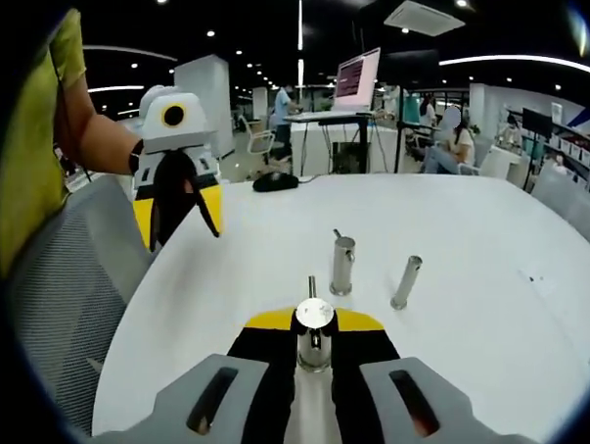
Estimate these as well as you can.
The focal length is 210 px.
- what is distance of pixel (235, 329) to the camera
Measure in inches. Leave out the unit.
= 7
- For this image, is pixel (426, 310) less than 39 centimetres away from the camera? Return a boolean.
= True
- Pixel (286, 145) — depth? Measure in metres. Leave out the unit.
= 2.89
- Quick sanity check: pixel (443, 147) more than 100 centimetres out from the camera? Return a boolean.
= True
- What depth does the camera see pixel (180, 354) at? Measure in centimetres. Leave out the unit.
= 15
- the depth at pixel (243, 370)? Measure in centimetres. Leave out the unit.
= 5
